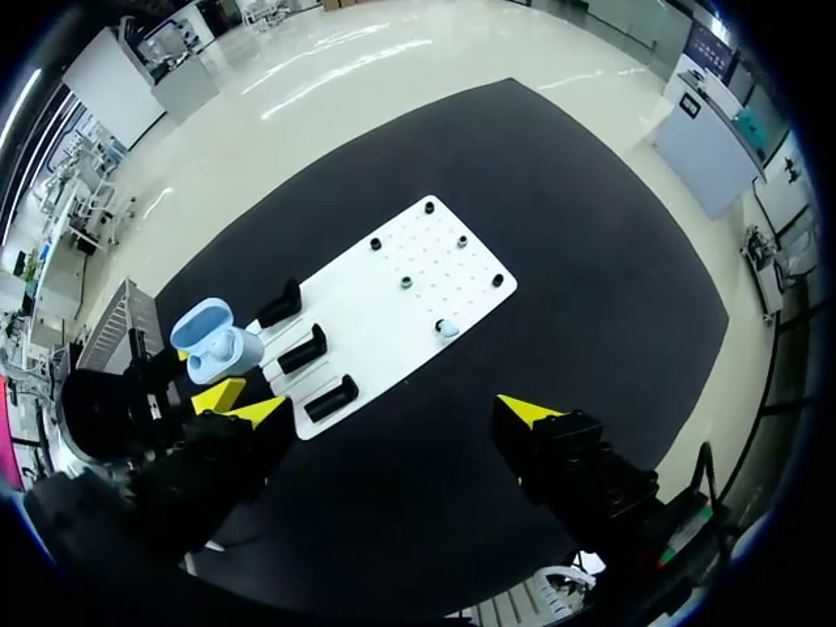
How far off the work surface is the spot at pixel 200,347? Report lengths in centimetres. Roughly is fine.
approx. 16 centimetres
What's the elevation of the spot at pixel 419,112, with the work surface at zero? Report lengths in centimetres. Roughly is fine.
approx. 0 centimetres
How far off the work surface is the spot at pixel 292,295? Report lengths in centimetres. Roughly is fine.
approx. 3 centimetres
